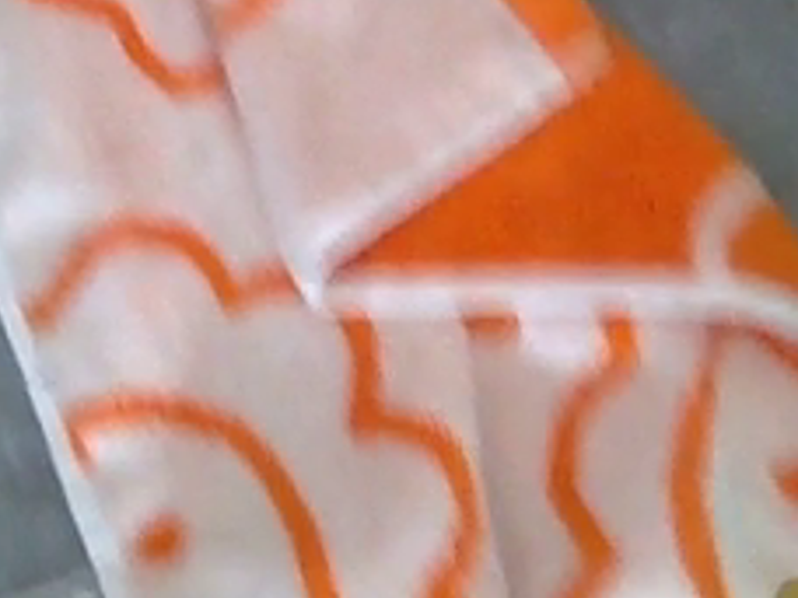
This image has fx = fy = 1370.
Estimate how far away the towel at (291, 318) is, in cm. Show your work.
True span: about 16.4 cm
Opposite edges: (32, 396), (753, 180)
Apparent span = sqrt((753 - 32)^2 + (396 - 180)^2) = 753 px
Depth = focal length * true span / apparent span = 1370 * 16.4 / 753 = 29.8 cm
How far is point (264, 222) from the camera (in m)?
0.300
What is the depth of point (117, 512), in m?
0.295
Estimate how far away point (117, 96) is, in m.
0.313
